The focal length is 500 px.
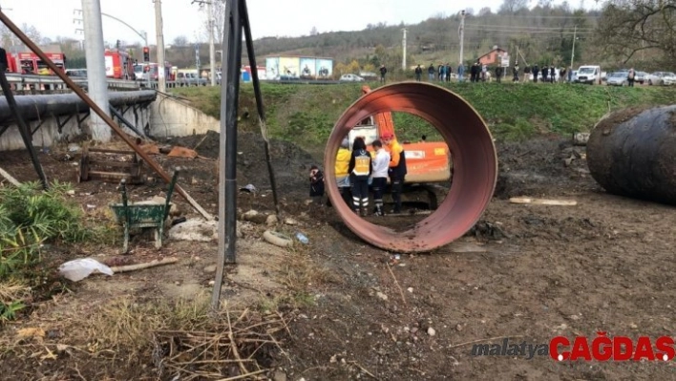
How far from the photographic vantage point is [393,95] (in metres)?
7.18

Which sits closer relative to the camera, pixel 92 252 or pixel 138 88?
pixel 92 252

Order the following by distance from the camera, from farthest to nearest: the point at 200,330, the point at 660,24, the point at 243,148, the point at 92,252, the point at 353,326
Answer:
1. the point at 660,24
2. the point at 243,148
3. the point at 92,252
4. the point at 353,326
5. the point at 200,330

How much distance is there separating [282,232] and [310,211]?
2113 millimetres

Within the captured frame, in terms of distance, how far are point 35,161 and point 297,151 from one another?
40.1 feet

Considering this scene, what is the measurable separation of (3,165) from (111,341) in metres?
6.69

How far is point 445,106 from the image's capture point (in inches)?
297

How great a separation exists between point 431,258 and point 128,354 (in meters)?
4.28

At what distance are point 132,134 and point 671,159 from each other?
13725 millimetres

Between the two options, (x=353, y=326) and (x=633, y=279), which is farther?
(x=633, y=279)

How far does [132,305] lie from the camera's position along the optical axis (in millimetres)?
3729

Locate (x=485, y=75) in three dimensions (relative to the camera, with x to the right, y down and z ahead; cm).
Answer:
(1022, -794, 3444)

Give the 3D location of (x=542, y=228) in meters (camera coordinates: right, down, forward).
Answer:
(3.27, 0.61, 7.93)

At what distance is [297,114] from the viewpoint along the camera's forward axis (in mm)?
24281

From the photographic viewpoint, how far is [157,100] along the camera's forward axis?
72.8 feet

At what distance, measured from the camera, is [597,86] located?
28547 millimetres

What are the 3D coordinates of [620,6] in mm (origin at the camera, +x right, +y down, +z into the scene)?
(13439, -8777, 23672)

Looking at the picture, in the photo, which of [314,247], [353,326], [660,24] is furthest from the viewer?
[660,24]

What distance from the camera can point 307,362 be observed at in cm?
353

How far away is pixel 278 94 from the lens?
85.3 ft

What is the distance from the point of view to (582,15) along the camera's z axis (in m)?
72.6

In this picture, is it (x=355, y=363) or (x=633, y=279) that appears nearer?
(x=355, y=363)

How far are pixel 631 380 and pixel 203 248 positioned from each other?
4.03 metres
